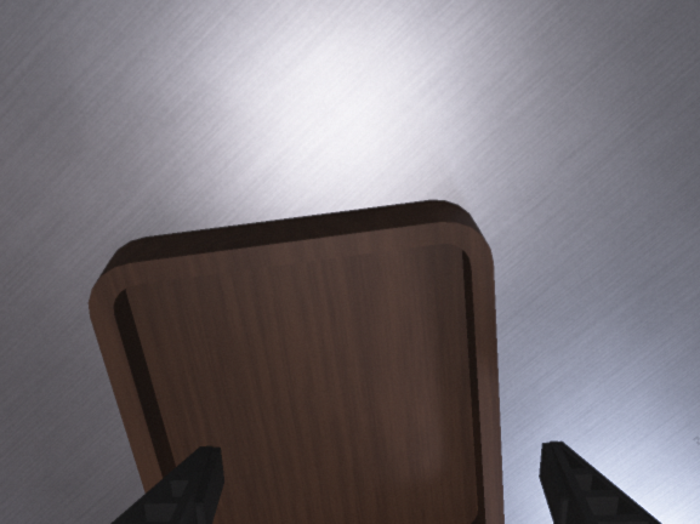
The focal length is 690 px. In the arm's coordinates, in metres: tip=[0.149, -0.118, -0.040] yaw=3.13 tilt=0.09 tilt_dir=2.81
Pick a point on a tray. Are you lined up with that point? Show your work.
Tray: pixel (314, 364)
Going straight down, the gripper lands at: (375, 411)
Error right in the image ≈ -0.013 m
Error up in the image ≈ 0.014 m
Image right, in the arm's axes = (cos(yaw), sin(yaw)) = (cos(3.13), sin(3.13)) = (-1.000, 0.012)
Image up, in the arm's axes = (-sin(yaw), cos(yaw)) = (-0.012, -1.000)
Move = error right × image right + error up × image up = -0.013 × (-1.000, 0.012) + 0.014 × (-0.012, -1.000) = (0.013, -0.014) m
Goal = tip + move = (0.149, -0.118) + (0.013, -0.014) = (0.162, -0.132) m
Length of the move = √(0.013² + (-0.014)²) = 0.019 m
Lined up (within 0.02 m)? 0.019 < 0.02, so yes
